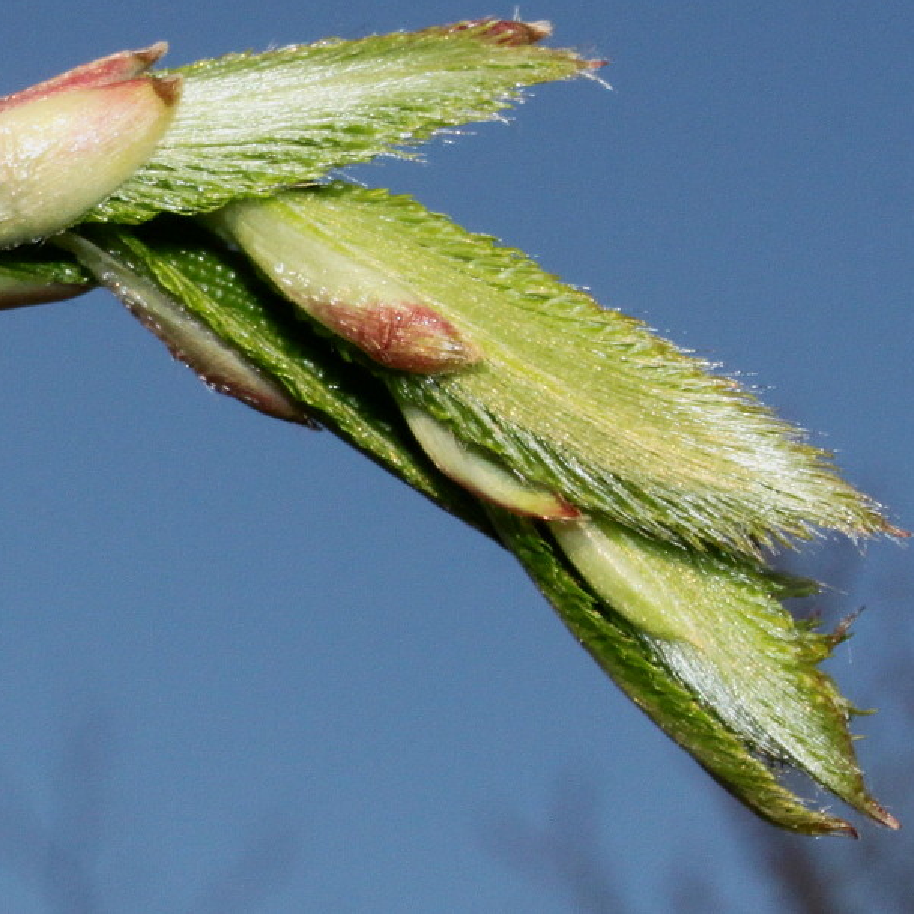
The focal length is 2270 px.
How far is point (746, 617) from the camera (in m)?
0.10
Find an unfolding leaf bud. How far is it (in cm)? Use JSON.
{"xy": [32, 166], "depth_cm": 9.9}
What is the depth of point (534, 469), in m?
0.10
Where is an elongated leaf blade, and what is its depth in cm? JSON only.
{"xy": [329, 110], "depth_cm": 10.1}
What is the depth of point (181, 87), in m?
0.10
